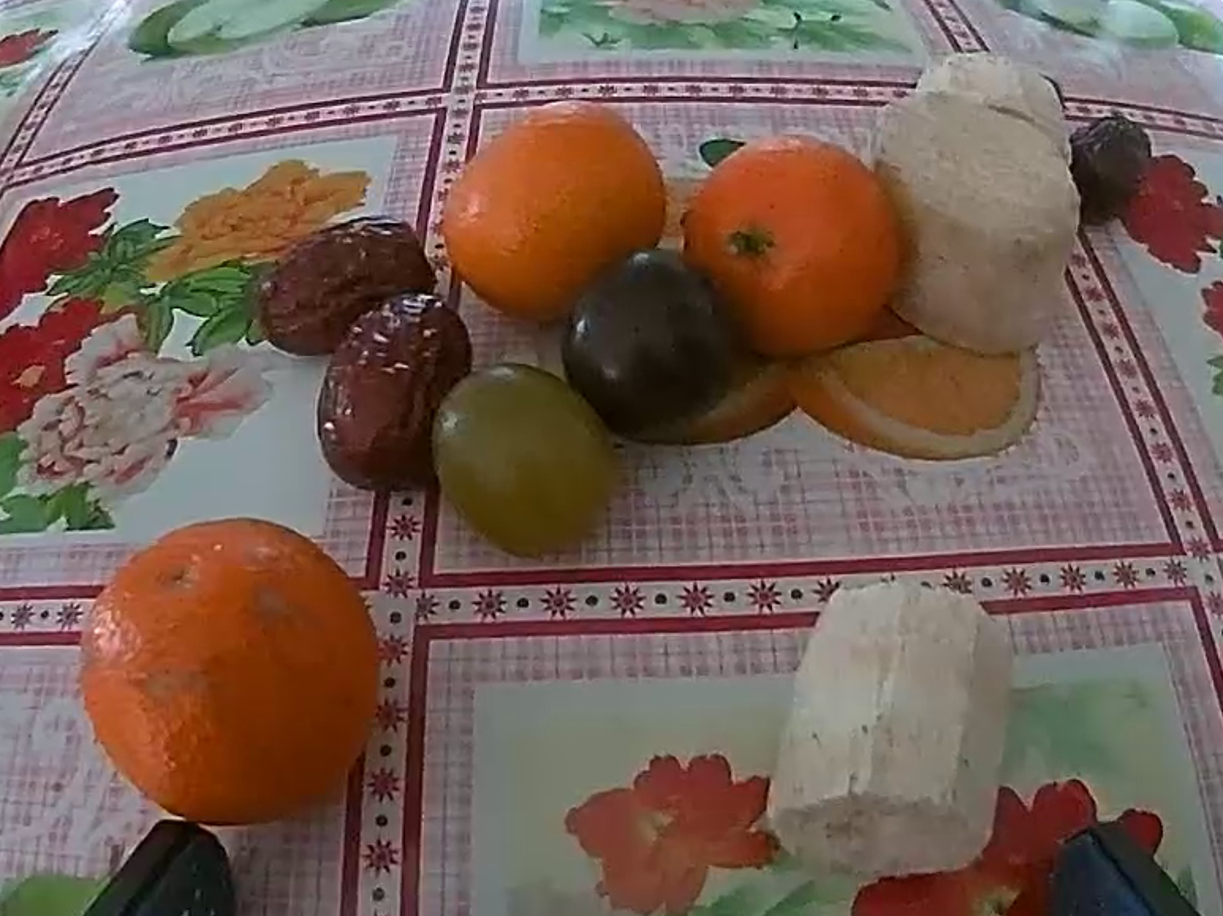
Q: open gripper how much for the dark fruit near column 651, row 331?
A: 2.4 cm
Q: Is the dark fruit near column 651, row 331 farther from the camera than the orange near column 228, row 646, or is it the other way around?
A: the dark fruit
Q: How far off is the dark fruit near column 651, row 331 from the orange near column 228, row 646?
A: 6.8 cm
